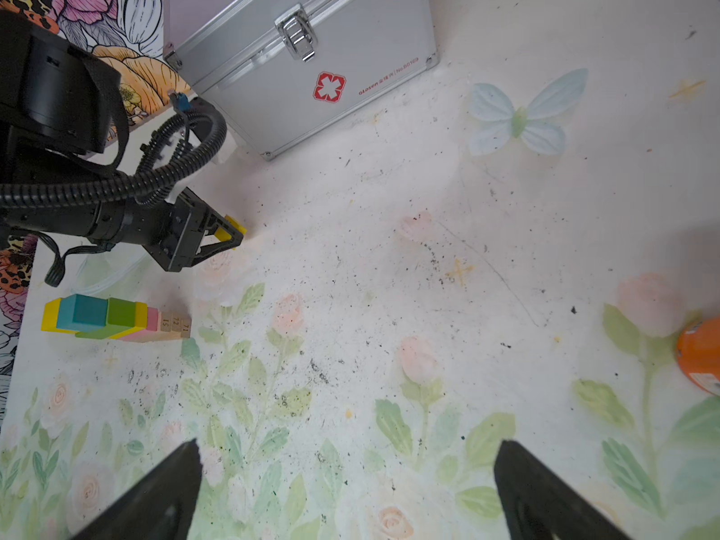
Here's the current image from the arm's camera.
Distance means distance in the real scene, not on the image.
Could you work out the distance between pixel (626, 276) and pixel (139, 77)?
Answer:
30.5 inches
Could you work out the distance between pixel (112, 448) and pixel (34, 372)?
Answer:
11.2 inches
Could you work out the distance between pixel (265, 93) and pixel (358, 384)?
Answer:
12.5 inches
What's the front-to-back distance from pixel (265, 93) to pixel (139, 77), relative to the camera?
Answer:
8.4 inches
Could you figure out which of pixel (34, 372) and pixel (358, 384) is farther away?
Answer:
pixel (34, 372)
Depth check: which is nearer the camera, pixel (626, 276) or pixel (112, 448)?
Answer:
pixel (626, 276)
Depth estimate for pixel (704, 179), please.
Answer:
9.9 inches
